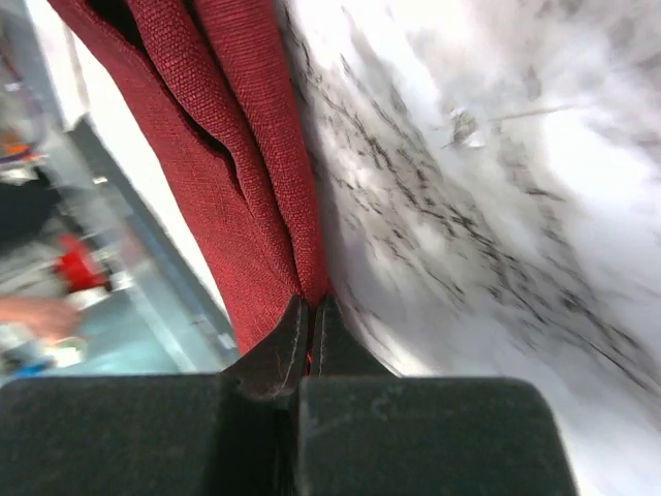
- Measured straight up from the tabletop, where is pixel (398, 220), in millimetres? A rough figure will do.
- 0 mm.
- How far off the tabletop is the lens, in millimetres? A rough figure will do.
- 69 mm.
